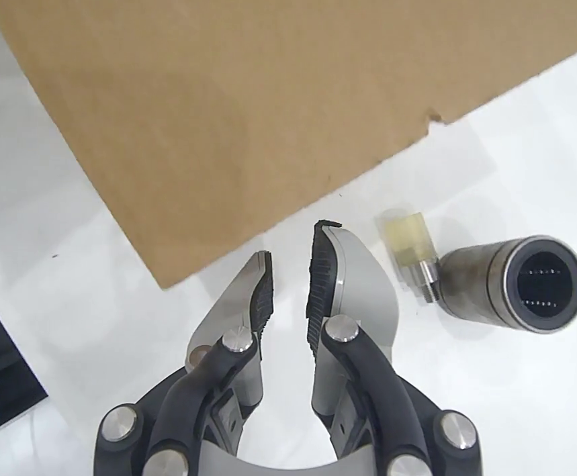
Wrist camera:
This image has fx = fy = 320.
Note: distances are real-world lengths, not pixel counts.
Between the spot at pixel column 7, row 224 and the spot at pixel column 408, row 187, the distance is 276 millimeters.
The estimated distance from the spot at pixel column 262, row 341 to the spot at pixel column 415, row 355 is 106 millimeters.
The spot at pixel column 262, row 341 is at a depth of 220 millimeters.
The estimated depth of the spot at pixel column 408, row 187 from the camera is 238 millimeters.
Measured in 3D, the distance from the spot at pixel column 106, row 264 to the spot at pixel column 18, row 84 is 147 millimeters.
